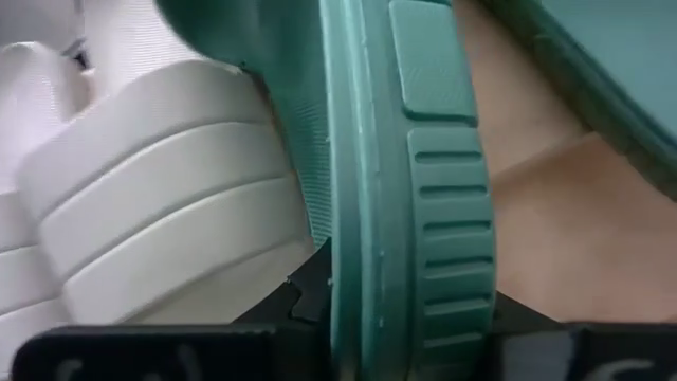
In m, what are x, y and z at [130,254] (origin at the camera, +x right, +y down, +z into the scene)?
(-0.071, 0.020, 0.114)

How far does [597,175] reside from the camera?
0.151 meters

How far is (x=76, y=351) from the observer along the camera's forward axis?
1.38 inches

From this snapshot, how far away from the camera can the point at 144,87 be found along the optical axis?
123 mm

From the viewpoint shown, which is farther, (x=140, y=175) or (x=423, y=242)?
(x=140, y=175)

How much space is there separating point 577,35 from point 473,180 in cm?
9.9

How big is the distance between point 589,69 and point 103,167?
0.567 feet

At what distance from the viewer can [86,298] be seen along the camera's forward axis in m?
0.115

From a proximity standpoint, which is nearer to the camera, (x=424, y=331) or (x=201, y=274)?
(x=424, y=331)

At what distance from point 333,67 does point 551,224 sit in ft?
0.456

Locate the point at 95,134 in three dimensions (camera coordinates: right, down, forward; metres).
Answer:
(-0.088, -0.021, 0.122)

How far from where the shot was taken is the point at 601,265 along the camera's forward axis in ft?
0.473

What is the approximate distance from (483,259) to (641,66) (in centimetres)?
10.5

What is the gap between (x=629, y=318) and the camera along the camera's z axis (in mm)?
138

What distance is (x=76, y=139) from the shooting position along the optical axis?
0.402 feet

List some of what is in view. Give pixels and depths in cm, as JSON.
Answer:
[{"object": "ribbed sole", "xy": [444, 286], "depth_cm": 5.5}]

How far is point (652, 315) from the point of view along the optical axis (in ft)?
0.444
